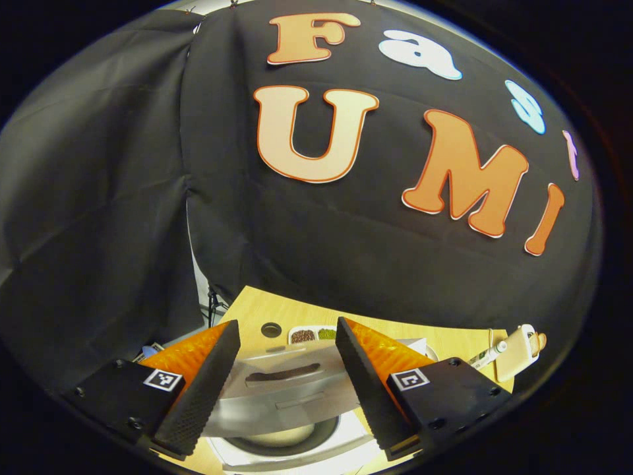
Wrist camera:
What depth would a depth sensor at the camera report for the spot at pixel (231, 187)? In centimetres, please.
61.0
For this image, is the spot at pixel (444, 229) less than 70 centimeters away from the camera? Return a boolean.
True
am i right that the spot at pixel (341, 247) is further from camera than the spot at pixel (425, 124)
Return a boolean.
True
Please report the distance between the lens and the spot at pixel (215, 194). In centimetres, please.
62.9
